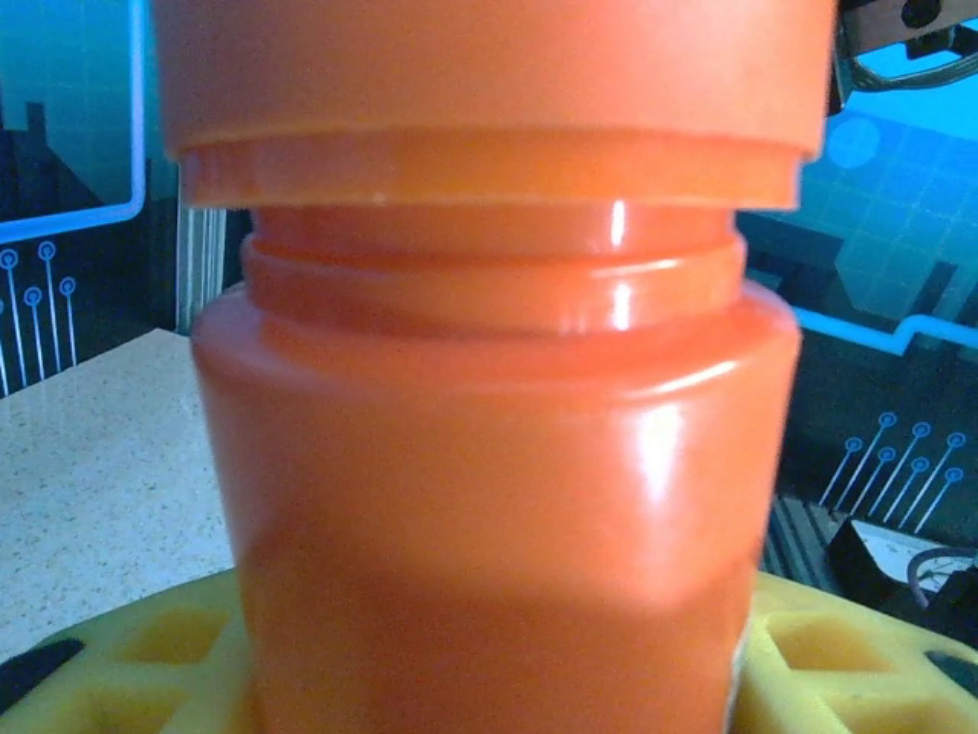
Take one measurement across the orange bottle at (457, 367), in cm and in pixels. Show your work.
Physical span ~ 5.3 cm
Edges: (199, 367), (792, 367)
Apparent span = 792 - 199 = 593 px
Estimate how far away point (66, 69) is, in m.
0.50
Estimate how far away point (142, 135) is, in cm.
59.6
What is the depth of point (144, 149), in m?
0.60
